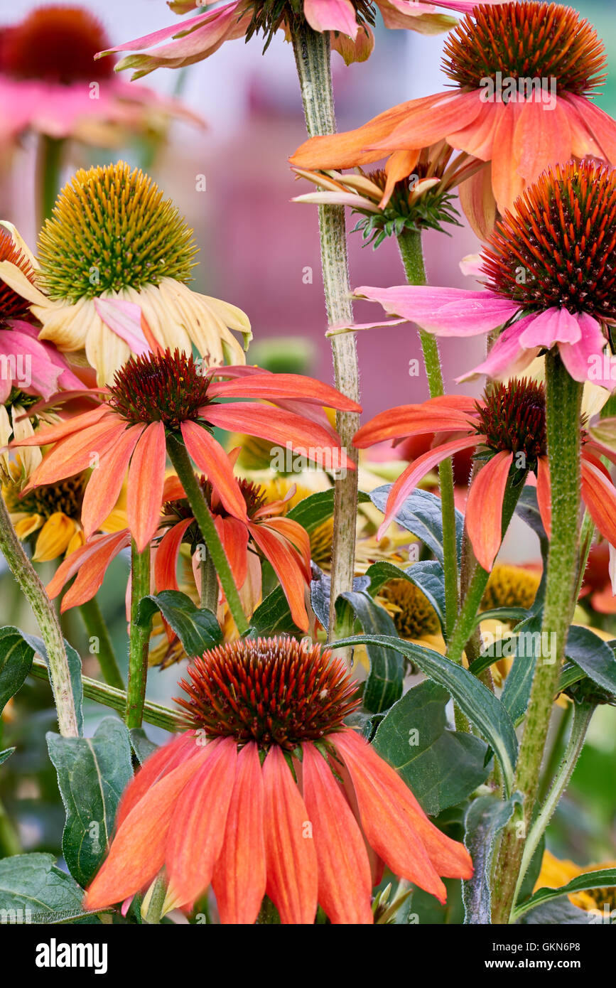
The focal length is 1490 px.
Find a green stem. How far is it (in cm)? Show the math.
Location: (336, 304)
Edges: (316, 33), (345, 660)
Size in the image = √((345 - 316)² + (660 - 33)²) = 628 px
Physical size ≈ 17.8 cm
Distance from the camera = focal length × physical size / size in the image = 1490 × 17.8 / 628 = 42.2 cm
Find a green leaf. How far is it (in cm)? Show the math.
Location: (462, 694)
Edges: (355, 636), (515, 745)
Size in the image = √((515 - 355)² + (745 - 636)²) = 194 px
Physical size ≈ 4.8 cm
Distance from the camera = focal length × physical size / size in the image = 1490 × 4.8 / 194 = 36.9 cm
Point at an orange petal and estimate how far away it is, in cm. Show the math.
Location: (242, 846)
Edges: (236, 922), (251, 741)
Size in the image = √((251 - 236)² + (922 - 741)²) = 182 px
Physical size ≈ 4.2 cm
Distance from the camera = focal length × physical size / size in the image = 1490 × 4.2 / 182 = 34.4 cm
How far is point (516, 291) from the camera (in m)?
0.371
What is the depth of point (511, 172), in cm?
39.6
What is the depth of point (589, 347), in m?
0.343
